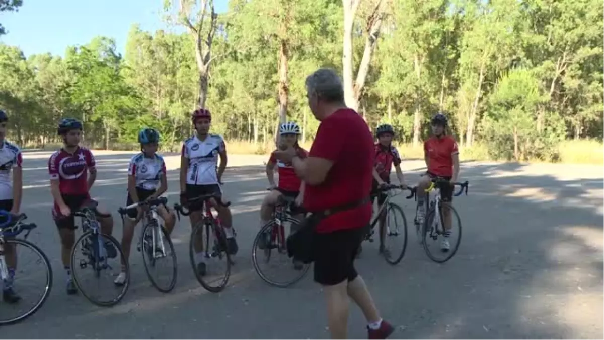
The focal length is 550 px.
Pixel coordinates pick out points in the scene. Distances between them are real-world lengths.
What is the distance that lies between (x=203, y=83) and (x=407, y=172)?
992cm

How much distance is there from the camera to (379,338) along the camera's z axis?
13.8 feet

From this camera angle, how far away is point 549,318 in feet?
16.7

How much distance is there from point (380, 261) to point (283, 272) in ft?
4.98

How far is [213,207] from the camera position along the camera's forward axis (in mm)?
6359

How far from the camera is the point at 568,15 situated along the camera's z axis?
157 ft

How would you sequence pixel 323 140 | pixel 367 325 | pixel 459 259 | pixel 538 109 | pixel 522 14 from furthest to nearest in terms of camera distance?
pixel 522 14 > pixel 538 109 > pixel 459 259 > pixel 367 325 > pixel 323 140

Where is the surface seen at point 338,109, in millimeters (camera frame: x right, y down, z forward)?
(247, -411, 3697)

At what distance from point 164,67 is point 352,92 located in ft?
164

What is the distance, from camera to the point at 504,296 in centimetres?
579

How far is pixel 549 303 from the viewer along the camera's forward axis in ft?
18.1

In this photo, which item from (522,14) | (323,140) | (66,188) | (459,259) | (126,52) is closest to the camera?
(323,140)

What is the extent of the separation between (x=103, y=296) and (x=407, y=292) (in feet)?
10.5

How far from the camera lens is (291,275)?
6.46m

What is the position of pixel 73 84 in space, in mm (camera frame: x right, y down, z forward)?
(-24959, -9356, 59844)

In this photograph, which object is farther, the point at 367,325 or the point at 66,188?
the point at 66,188

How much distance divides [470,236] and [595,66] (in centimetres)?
5113

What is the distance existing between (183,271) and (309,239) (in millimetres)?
3625

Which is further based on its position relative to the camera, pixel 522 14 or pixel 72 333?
pixel 522 14

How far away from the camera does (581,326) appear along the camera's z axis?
486 cm

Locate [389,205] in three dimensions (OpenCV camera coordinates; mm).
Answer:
(1195, 489, 7492)

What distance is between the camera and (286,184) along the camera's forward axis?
23.4 ft

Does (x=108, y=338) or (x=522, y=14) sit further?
(x=522, y=14)
